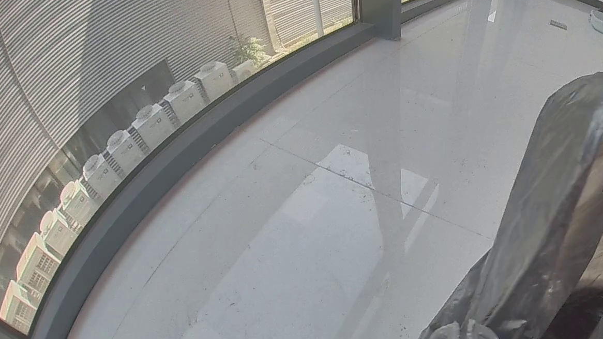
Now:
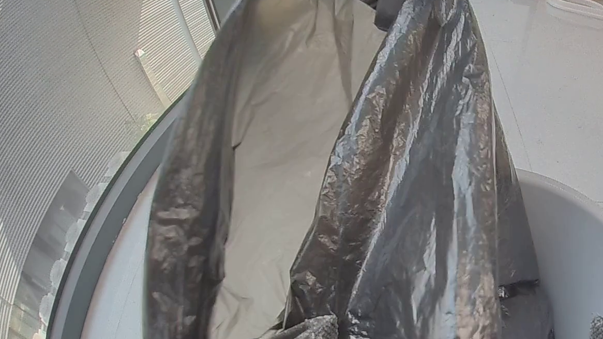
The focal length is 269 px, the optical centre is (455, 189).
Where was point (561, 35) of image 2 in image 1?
out of view
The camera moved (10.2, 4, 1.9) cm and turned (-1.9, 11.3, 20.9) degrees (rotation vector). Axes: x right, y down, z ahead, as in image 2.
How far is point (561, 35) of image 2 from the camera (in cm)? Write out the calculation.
Match in image 1: out of view, so can't triangulate
Estimated depth ≈ 115.7 cm
